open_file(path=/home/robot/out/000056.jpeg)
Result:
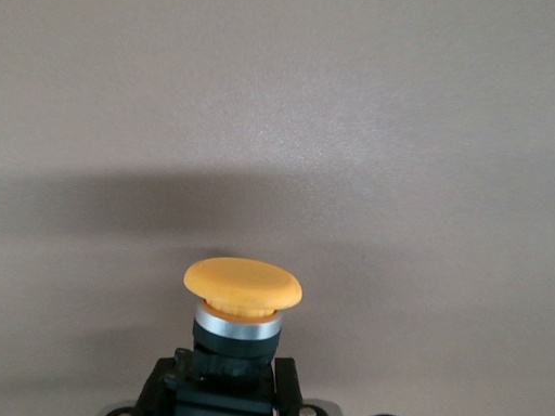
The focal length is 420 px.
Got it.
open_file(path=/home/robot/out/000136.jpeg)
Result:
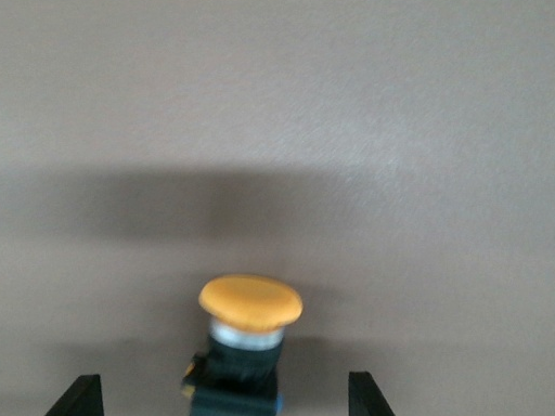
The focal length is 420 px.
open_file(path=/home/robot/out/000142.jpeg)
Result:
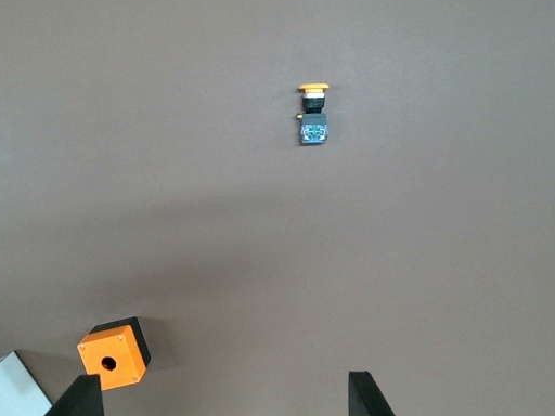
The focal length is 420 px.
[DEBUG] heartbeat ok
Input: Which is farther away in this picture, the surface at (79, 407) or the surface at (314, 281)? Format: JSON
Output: {"result": "surface at (314, 281)"}
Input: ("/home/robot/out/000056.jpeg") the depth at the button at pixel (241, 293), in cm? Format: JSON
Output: {"result_cm": 12.8}
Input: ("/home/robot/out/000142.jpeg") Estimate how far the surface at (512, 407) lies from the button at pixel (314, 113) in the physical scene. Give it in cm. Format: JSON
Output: {"result_cm": 55.5}
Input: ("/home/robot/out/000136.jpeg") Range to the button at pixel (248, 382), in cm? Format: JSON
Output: {"result_cm": 16.2}
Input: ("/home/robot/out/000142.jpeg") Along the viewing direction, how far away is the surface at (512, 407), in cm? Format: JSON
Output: {"result_cm": 66.6}
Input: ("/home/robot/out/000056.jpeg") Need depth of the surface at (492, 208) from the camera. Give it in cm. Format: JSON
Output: {"result_cm": 21.0}
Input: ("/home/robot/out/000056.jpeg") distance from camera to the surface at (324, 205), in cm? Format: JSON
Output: {"result_cm": 20.2}
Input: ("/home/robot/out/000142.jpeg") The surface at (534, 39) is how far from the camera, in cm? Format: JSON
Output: {"result_cm": 57.7}
